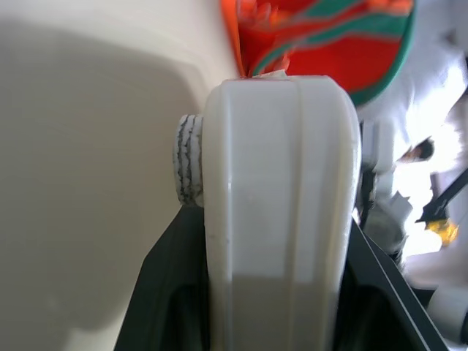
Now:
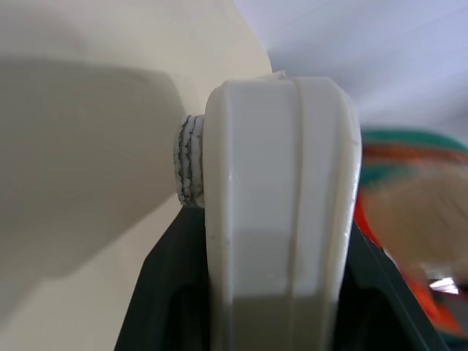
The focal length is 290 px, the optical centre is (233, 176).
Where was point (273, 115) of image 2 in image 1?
moved
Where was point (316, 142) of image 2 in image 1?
moved
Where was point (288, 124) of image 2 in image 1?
moved
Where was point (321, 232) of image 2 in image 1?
moved
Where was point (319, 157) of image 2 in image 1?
moved
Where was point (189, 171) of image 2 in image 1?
on the gripper
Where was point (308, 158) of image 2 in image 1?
moved
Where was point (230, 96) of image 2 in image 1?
moved
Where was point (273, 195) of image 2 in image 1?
moved
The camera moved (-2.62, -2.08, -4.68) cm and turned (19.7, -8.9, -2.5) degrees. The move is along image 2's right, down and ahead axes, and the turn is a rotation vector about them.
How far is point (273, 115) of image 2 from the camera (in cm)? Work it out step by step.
In image 1: it moved, so can't triangulate
Depth ~ 5.8 cm
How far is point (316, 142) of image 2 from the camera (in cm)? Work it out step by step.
In image 1: it moved, so can't triangulate
Depth ~ 5.8 cm
